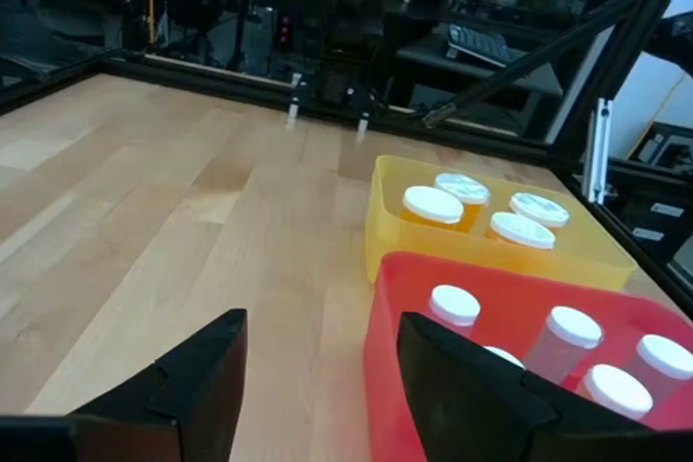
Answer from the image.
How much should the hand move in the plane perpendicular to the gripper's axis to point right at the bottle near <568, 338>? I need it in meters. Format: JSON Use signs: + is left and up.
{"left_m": -0.144, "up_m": -0.070}
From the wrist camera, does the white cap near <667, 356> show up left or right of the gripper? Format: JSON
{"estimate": "right"}
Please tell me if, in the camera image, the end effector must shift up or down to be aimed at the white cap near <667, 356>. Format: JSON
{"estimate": "down"}
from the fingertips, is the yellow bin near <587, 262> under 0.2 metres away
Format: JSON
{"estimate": false}
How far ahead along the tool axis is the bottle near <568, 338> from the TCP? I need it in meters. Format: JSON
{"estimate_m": 0.116}
